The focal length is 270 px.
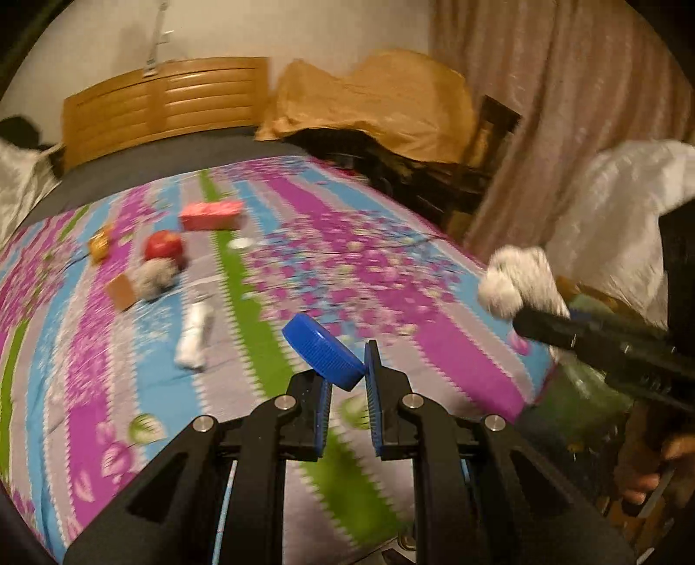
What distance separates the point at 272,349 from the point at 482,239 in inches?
58.60

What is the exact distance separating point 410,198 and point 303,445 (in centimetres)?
176.8

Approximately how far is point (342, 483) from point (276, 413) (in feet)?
0.522

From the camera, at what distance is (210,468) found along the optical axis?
0.174 ft

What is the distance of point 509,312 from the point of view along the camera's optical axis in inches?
5.01

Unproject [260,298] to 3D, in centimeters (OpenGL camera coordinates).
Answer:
(-11.7, -1.4, -33.4)

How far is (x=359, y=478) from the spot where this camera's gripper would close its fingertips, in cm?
13.4

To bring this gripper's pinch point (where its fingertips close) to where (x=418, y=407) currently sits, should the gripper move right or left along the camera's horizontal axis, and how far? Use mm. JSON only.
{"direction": "right", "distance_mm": 22}

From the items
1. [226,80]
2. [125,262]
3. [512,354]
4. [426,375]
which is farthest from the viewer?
[226,80]

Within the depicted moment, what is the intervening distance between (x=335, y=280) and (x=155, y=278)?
258mm

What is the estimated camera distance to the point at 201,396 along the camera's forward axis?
0.219 meters

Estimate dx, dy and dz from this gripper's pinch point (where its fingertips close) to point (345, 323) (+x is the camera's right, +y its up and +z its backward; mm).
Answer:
(-5, -9, -192)

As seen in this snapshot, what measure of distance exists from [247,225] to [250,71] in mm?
1574

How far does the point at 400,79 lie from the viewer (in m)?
1.314

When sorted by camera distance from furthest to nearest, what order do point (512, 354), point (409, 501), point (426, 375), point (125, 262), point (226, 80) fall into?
point (226, 80), point (125, 262), point (512, 354), point (426, 375), point (409, 501)

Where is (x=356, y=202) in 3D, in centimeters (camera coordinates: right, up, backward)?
(1.5, 19.9, -60.2)

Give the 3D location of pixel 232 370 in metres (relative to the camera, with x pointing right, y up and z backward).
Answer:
(-0.123, -0.087, -0.249)

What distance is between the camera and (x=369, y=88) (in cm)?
137.7

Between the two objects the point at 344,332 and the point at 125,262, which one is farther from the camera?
the point at 125,262

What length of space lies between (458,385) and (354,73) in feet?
6.705

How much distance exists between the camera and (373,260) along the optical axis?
429mm

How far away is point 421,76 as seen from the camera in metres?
1.264

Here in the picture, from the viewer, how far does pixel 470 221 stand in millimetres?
1471

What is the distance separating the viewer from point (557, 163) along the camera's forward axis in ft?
3.052

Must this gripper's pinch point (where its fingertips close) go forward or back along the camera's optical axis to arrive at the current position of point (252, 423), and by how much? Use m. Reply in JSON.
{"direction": "back", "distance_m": 0.062}

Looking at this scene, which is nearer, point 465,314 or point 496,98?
point 465,314

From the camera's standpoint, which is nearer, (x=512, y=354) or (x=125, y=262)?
(x=512, y=354)
